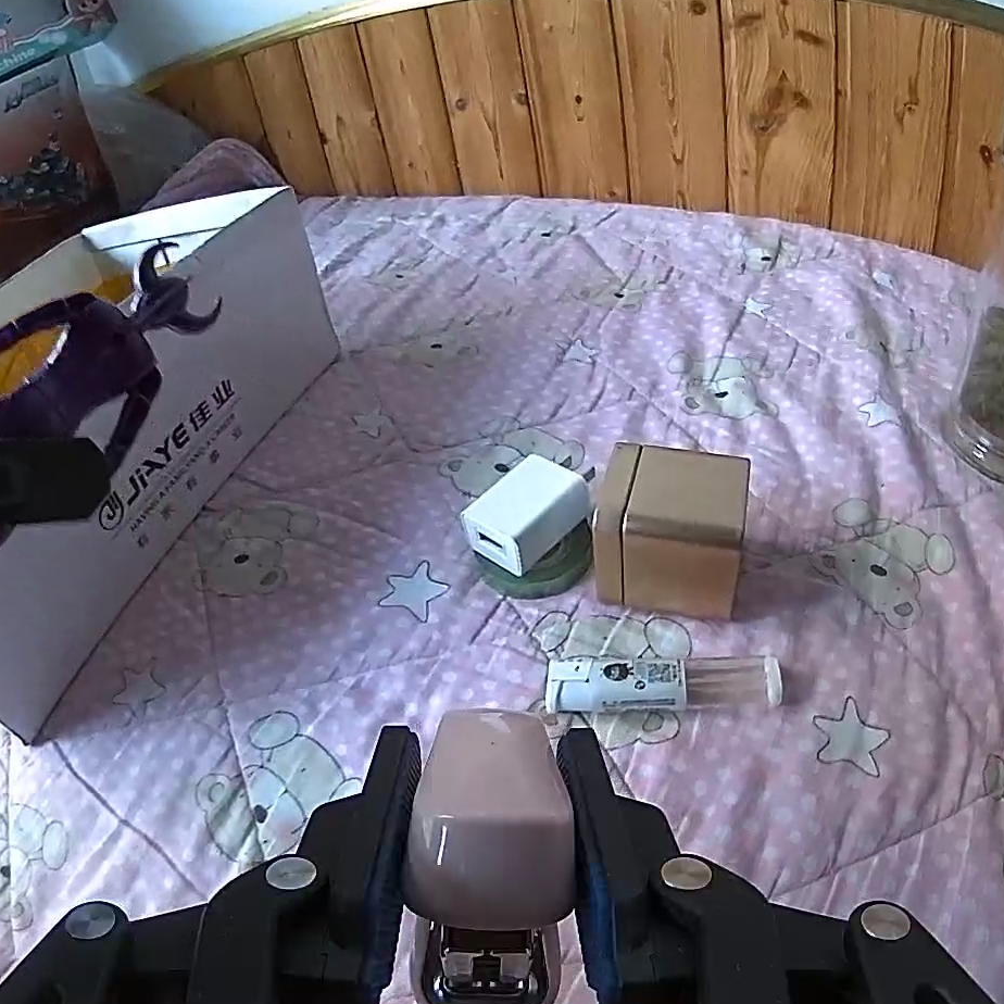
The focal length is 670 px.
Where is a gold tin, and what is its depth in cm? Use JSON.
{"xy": [668, 528], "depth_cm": 21.4}
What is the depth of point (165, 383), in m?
0.281
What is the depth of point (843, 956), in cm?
6.2
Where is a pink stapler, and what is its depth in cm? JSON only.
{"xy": [492, 816], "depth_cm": 8.6}
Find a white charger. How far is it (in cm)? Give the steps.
Position in the image: (525, 517)
Edge pixels: (479, 559), (573, 470)
Span in the image = sqrt((573 - 479)^2 + (559 - 470)^2) = 129 px
True span ≈ 5.0 cm
Depth = focal length * true span / span in the image = 670 * 5.0 / 129 = 26.0 cm
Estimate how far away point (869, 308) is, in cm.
36.4
